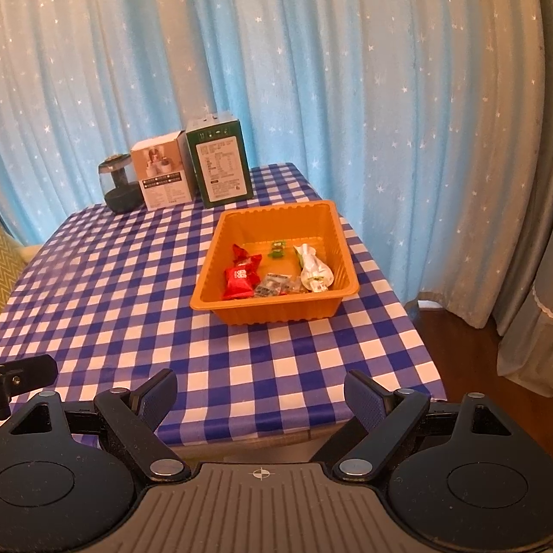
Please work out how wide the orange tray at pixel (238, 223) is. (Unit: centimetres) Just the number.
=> 22
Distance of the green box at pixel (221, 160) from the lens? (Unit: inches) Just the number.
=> 28
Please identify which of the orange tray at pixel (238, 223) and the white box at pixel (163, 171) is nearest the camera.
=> orange tray
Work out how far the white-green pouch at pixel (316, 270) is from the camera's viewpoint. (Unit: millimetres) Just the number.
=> 483
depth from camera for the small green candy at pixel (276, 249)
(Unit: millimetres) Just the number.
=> 575
